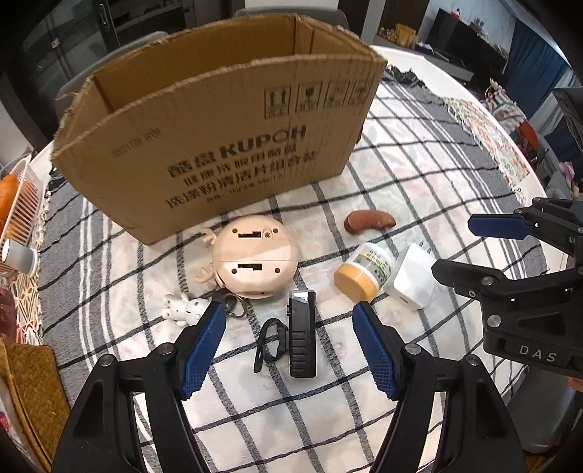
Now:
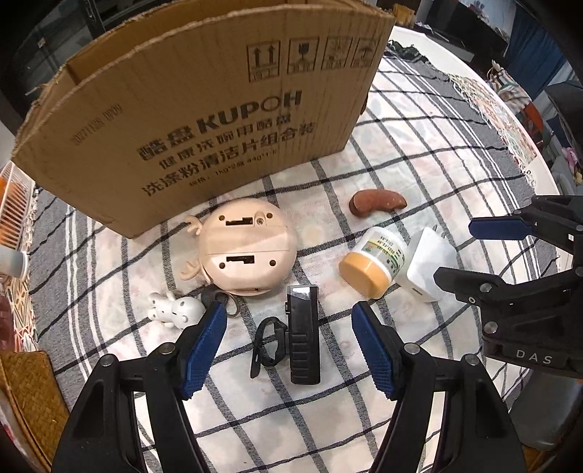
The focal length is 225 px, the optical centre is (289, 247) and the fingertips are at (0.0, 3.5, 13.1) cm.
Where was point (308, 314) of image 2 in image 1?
[306, 316]
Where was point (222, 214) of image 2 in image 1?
[235, 227]
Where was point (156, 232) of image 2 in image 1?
[172, 241]
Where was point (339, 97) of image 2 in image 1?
[337, 130]
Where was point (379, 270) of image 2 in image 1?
[369, 279]
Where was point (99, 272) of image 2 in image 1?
[114, 274]
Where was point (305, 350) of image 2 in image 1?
[303, 346]
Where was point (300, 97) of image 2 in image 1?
[305, 131]
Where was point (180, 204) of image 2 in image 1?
[196, 217]
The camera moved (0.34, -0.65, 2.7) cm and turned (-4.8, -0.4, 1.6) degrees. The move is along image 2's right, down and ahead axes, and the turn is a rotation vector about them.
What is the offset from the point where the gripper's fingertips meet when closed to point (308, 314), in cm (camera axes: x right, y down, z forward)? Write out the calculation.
In image 1: (306, 316)
Lens distortion: small
With the camera's turn undone = (306, 316) rotated by (4.8, 0.4, -1.6) degrees = (309, 295)
Shift in y = 295 − 314 = -19 px
Pixels from centre = 295 − 247 = 48 px
Depth = (focal length × move down − pixels from centre × move ahead) ÷ shift = (225 × (-0.65) − 48 × 2.7) ÷ (-19) = (-146.25 − 129.6) ÷ (-19) = -275.85 ÷ (-19) = 14.5 cm
Right of the camera ≈ 1.3 cm
Down from the camera ≈ 4.5 cm
From the fingertips = (right, down, depth) − fingertips = (1.3, 4.5, 14.5) − (0.0, 3.5, 13.1) = (1.3, 1.0, 1.4) cm
Would closing now pinch that exact spot? maybe
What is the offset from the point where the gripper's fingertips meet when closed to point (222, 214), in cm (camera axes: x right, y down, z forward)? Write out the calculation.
In image 1: (235, 227)
Lens distortion: too large to triangulate
Depth ≈ 15.0 cm
Right of the camera ≈ -4.6 cm
Down from the camera ≈ -2.3 cm
From the fingertips = (right, down, depth) − fingertips = (-4.6, -2.3, 15.0) − (0.0, 3.5, 13.1) = (-4.6, -5.8, 1.9) cm
Would closing now pinch that exact spot? no
